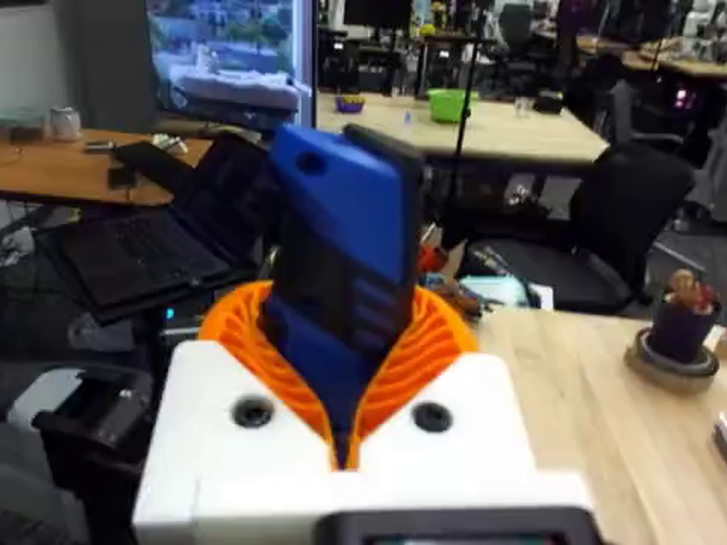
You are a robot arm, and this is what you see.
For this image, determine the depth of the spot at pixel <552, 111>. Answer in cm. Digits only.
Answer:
266.1
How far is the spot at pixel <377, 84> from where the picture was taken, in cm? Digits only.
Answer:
402.9
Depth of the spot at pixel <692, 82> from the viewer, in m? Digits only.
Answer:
4.132
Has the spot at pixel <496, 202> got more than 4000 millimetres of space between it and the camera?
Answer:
nope
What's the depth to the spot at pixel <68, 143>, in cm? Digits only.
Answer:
162.4
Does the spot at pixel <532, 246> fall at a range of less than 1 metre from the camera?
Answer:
nope
